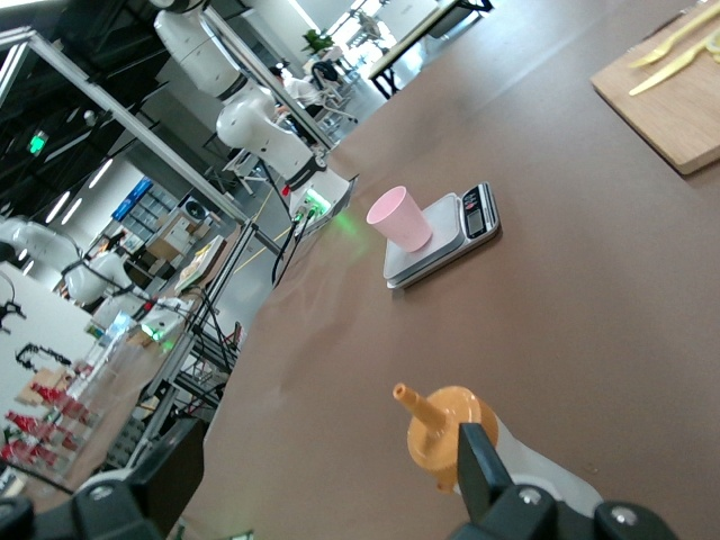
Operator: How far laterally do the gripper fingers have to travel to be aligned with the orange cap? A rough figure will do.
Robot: 55mm to the right
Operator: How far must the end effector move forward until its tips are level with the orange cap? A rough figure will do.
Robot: 81mm
